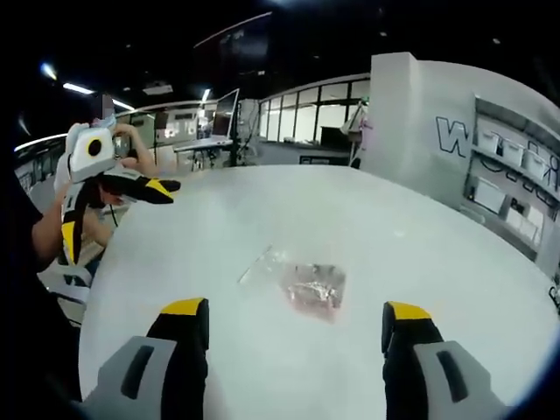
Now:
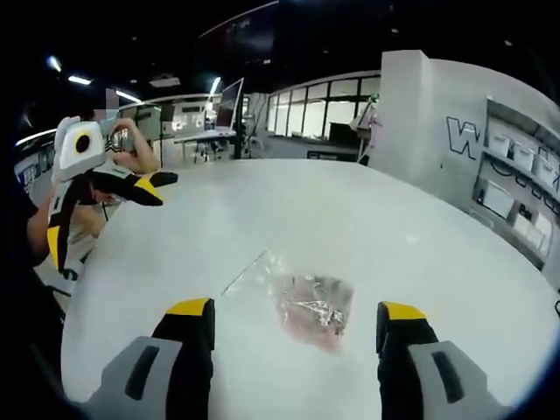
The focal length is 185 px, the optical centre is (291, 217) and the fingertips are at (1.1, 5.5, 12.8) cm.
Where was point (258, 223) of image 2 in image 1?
[260, 224]
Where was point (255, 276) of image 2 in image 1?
[265, 266]
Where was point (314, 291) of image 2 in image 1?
[313, 275]
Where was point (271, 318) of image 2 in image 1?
[279, 299]
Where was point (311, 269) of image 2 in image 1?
[311, 260]
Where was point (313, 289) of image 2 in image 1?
[312, 274]
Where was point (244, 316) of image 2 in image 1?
[257, 298]
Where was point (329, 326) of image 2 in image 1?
[328, 301]
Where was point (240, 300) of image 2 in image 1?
[251, 286]
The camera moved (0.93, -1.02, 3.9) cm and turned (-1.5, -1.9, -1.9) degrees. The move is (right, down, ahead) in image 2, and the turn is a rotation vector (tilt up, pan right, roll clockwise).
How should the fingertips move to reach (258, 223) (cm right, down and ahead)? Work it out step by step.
Match in image 1: (260, 224)
Lens distortion: small
Corrected for the turn = (260, 224) rotated by (1.5, 1.9, 1.9) degrees = (266, 218)
Parallax in x = 266 - 258 = 8 px, too small to triangulate
Depth by eye ~ 31.1 cm
Right of the camera = (x - centre x) * depth / focal length = (258 - 291) * 31.1 / 185 = -5.5 cm
Down from the camera = (y - centre y) * depth / focal length = (223 - 217) * 31.1 / 185 = 1.0 cm
Offset = (right, down, depth) - fingertips = (-5.5, 1.0, 31.1) - (1.1, 5.5, 12.8) = (-6.6, -4.5, 18.3) cm
Is that point where the fingertips would close? no
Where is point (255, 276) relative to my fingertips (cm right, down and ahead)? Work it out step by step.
Match in image 1: (265, 266)
Lens distortion: too large to triangulate
Depth by eye ~ 20.1 cm
Right of the camera ~ -4.0 cm
Down from the camera ~ 6.8 cm
Offset = (right, down, depth) - fingertips = (-4.0, 6.8, 20.1) - (1.1, 5.5, 12.8) = (-5.1, 1.3, 7.3) cm
Is that point where the fingertips would close? no
